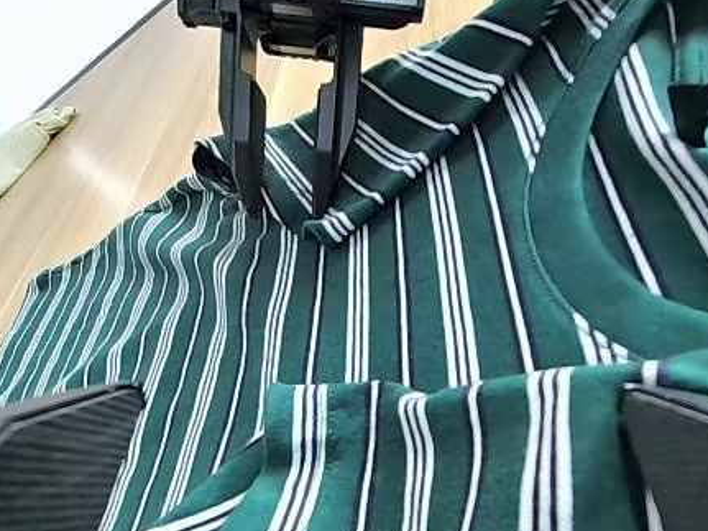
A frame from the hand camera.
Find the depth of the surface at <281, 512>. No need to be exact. About 0.13 m.
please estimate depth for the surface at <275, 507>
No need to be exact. Close to 0.13 m.
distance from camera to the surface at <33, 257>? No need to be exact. About 0.45 m.
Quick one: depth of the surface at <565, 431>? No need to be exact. Its depth is about 0.10 m.
